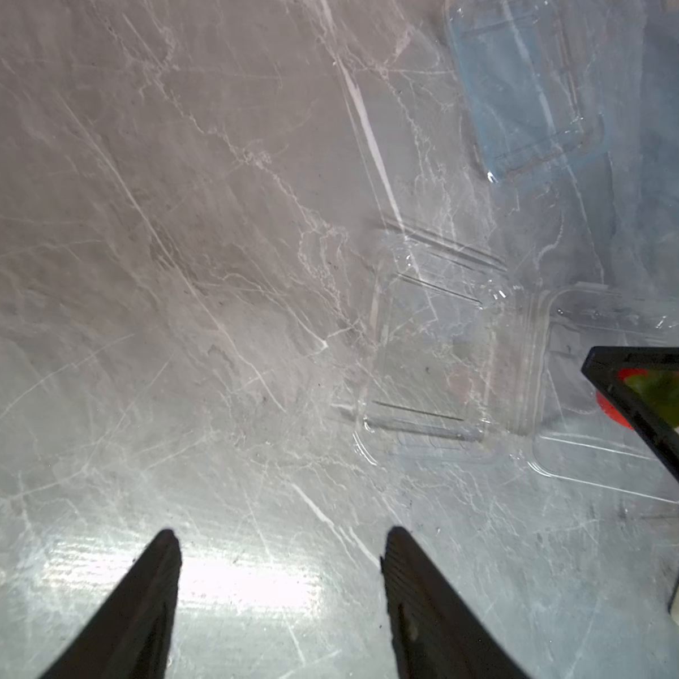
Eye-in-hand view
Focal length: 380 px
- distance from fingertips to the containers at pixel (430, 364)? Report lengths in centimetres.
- around 15 centimetres
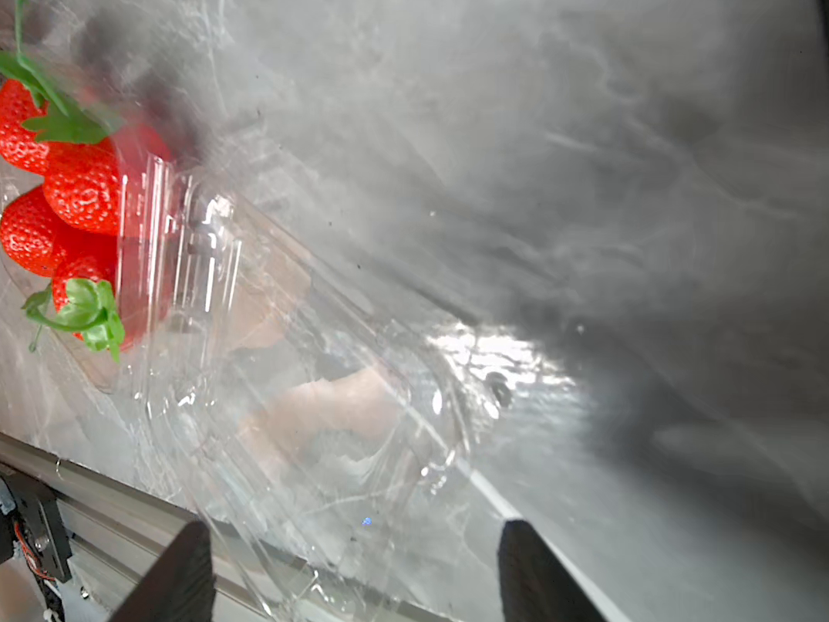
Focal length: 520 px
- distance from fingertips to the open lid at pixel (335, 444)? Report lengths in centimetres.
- around 7 centimetres
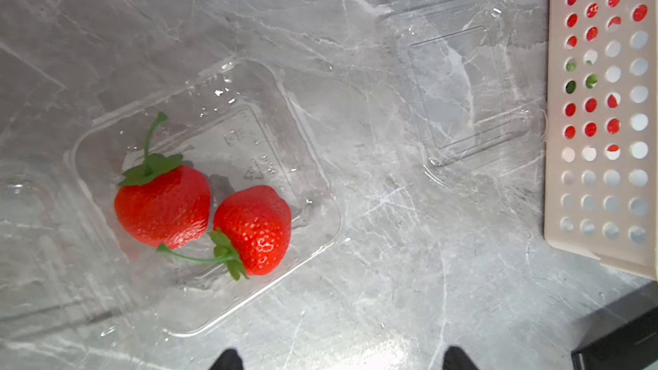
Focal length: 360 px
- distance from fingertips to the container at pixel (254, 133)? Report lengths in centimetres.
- around 14 centimetres
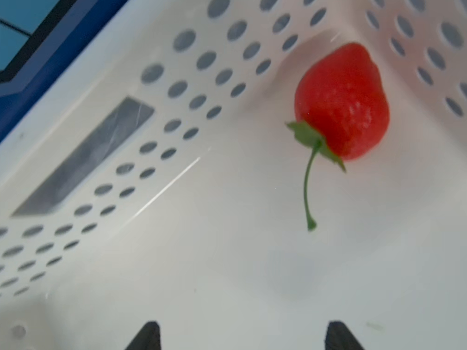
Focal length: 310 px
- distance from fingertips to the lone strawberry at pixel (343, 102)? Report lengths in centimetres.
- around 8 centimetres
